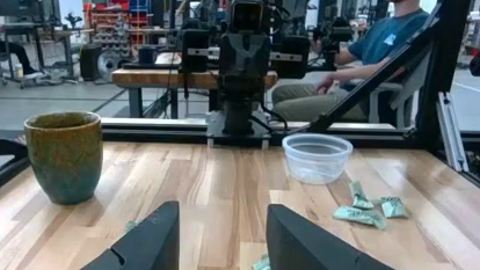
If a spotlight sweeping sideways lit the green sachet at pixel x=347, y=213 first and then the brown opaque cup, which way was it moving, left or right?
left
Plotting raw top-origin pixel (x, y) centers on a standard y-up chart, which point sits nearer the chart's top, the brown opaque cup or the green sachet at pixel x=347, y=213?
the green sachet
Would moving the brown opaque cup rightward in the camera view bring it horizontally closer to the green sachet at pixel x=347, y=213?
yes
